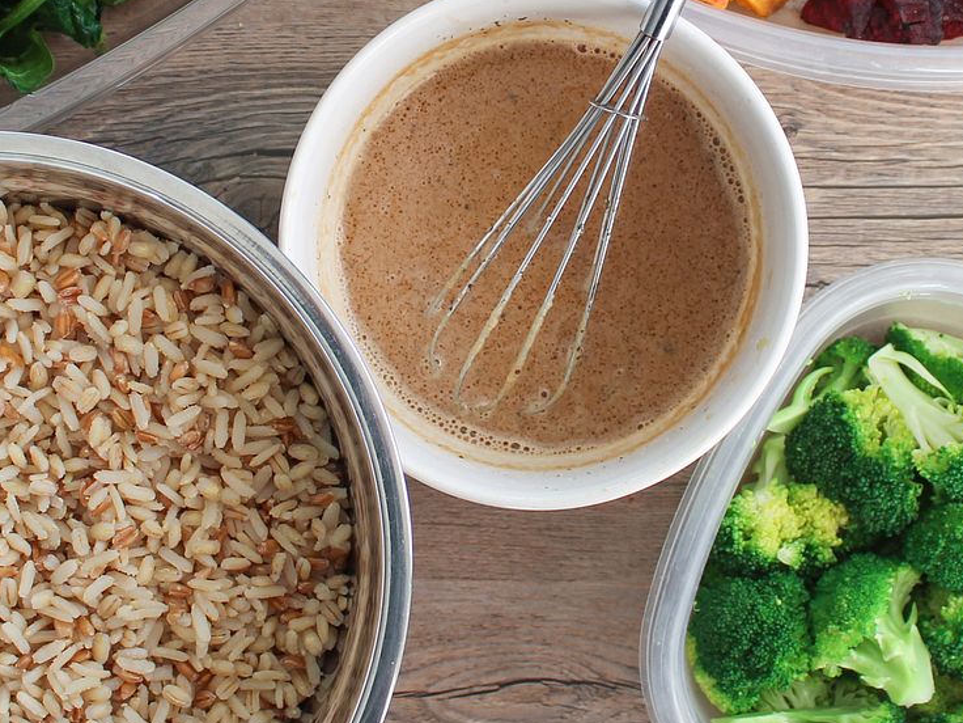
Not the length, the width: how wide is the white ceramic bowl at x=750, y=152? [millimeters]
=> 113 millimetres
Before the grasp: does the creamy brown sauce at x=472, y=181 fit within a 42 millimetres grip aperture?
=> No
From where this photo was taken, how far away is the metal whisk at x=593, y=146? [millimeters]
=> 437 millimetres
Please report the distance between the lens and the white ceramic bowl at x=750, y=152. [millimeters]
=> 427 millimetres
